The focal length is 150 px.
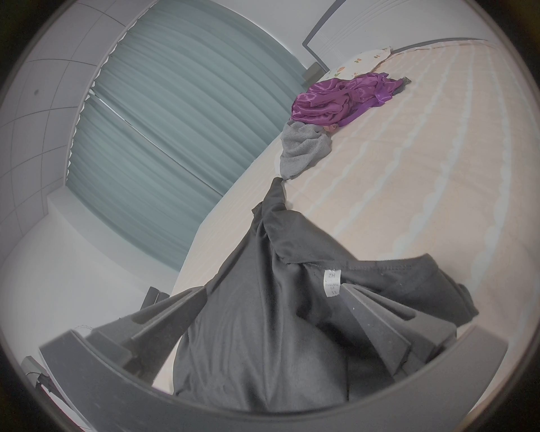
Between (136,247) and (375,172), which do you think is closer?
(375,172)

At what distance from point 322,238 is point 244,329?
18.3 centimetres

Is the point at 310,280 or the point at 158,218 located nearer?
the point at 310,280

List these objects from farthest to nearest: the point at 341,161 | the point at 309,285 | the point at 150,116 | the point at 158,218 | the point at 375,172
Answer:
the point at 158,218 > the point at 150,116 > the point at 341,161 > the point at 375,172 > the point at 309,285

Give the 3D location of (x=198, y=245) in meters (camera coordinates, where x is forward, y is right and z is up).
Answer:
(0.858, -0.448, -0.187)

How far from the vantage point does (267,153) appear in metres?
0.959

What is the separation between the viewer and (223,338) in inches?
8.17

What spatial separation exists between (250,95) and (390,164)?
157.0 centimetres

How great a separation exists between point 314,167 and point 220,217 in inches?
25.71

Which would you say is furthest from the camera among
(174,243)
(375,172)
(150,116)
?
(174,243)

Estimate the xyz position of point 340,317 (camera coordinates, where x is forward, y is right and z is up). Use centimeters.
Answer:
(11.2, 6.6, -9.5)

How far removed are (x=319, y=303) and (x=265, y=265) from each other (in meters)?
0.118

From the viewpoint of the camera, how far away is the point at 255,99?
121.6cm

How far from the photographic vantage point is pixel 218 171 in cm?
153.3

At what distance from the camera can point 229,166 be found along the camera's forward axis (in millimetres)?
1526

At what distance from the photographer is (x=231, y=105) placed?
1216mm

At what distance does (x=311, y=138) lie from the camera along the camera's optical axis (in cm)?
33.4

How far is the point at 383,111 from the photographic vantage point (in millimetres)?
237

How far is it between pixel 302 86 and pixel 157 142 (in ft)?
5.491

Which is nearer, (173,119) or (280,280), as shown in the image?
(280,280)

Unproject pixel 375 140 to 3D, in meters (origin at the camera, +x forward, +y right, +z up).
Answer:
(0.215, 0.197, 0.142)

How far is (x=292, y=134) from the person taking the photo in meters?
0.344

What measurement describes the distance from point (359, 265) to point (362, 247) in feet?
0.100
